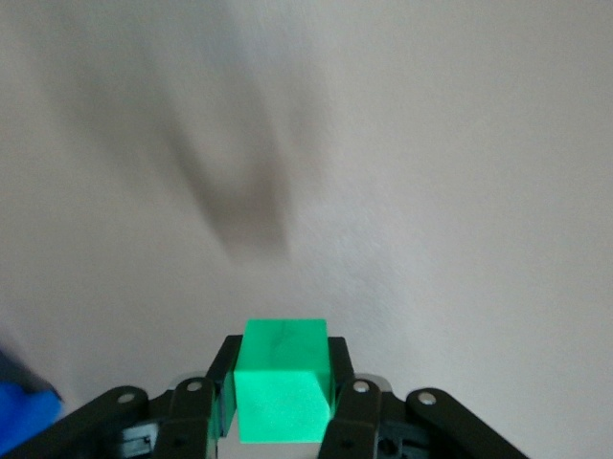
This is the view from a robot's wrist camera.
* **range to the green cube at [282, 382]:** 132 mm
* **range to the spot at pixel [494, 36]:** 173 mm
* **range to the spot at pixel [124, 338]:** 230 mm
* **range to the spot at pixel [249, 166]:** 192 mm
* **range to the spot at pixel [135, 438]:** 104 mm
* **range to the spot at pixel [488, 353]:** 250 mm
